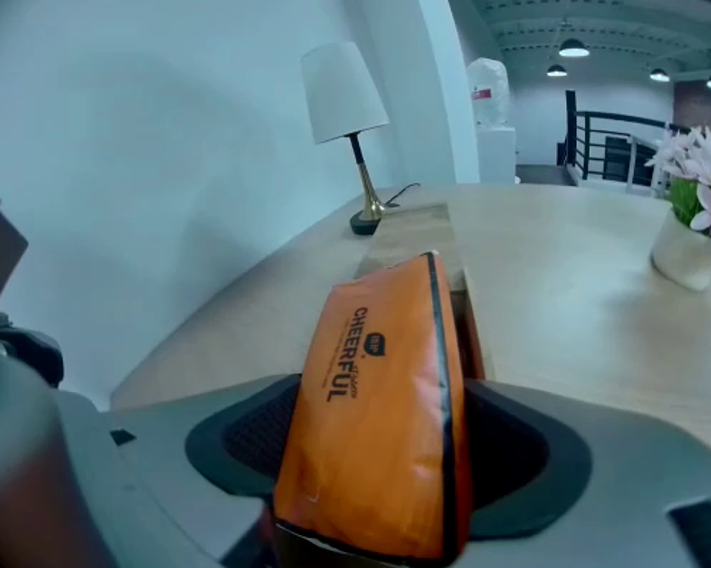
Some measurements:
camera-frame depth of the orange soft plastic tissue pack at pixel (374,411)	8.5 centimeters
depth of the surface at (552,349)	15.7 centimeters
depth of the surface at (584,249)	22.1 centimeters
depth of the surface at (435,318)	10.3 centimeters
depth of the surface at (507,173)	115.8 centimeters
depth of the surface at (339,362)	10.7 centimeters
